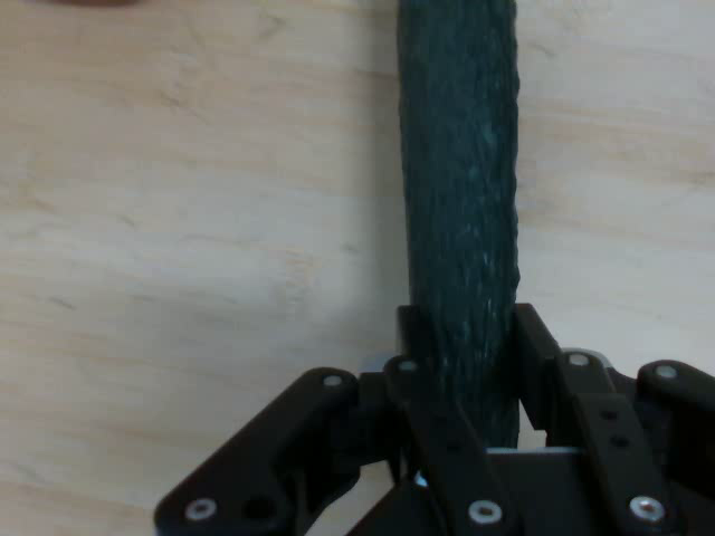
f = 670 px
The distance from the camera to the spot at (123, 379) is 0.25 metres.
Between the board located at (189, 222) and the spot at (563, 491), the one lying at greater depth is the board located at (189, 222).
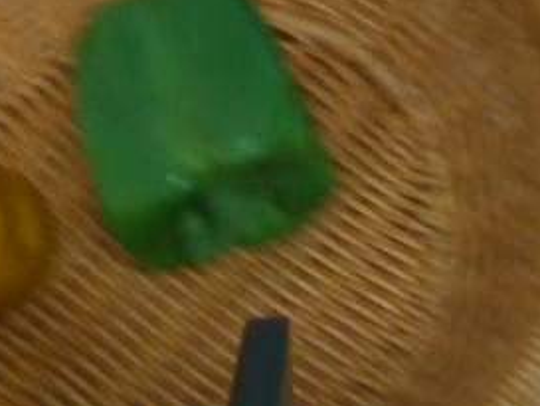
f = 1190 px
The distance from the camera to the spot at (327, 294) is 0.34 metres.
